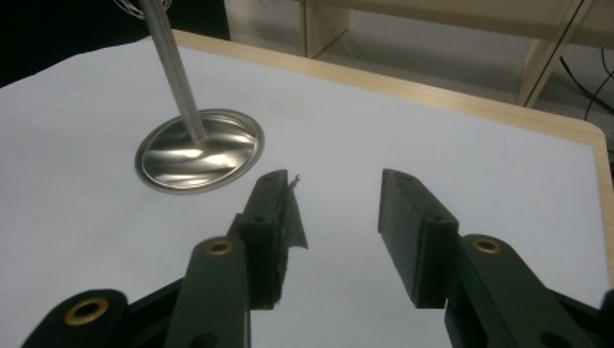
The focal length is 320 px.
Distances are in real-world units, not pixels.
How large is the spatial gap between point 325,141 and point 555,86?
72.54 inches

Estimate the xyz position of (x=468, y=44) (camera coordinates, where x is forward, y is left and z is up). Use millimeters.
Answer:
(2067, -1071, 855)

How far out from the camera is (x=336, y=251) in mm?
272

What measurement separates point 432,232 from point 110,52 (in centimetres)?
64.6

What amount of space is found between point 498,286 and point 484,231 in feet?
0.859

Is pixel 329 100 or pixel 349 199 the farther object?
pixel 329 100

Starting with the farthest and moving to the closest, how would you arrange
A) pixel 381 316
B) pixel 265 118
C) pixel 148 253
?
pixel 265 118 → pixel 148 253 → pixel 381 316

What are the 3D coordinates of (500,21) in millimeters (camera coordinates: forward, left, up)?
(1342, -834, 655)

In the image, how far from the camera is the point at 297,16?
2317 mm

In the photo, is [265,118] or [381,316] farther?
[265,118]

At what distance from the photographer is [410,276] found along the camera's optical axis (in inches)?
3.09

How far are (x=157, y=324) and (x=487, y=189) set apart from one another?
33.2cm

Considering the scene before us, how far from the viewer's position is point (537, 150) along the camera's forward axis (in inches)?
13.96

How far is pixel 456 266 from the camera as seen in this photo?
6.9 cm

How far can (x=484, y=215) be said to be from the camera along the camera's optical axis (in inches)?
11.58

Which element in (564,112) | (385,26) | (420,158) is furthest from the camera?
(385,26)

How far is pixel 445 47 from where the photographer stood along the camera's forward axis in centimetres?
204.2

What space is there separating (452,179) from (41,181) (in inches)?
17.29

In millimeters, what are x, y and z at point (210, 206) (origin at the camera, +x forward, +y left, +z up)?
(310, 94, -32)

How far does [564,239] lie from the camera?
0.900 ft

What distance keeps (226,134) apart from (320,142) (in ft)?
0.363

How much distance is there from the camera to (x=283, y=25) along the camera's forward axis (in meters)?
2.213

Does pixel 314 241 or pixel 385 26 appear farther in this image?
pixel 385 26
